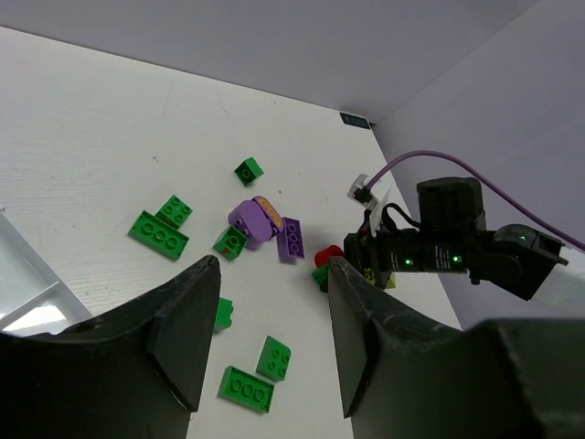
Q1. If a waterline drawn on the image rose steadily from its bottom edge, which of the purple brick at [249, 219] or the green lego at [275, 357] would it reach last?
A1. The purple brick.

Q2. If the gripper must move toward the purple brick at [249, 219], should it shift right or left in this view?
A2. Left.

